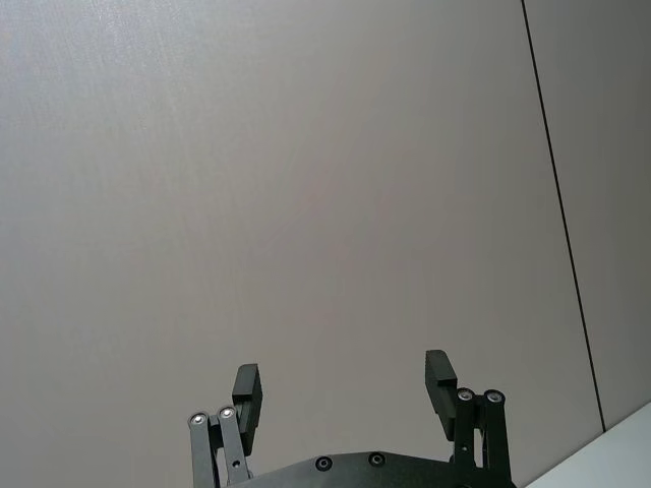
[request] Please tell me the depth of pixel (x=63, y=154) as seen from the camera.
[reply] 29.2 centimetres
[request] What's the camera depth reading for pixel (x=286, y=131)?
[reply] 35.2 centimetres
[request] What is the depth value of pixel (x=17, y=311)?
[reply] 28.1 centimetres
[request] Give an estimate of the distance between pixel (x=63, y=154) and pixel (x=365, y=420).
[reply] 34.1 centimetres
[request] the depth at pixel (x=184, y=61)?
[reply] 32.2 centimetres
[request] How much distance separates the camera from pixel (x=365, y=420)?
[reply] 37.9 centimetres
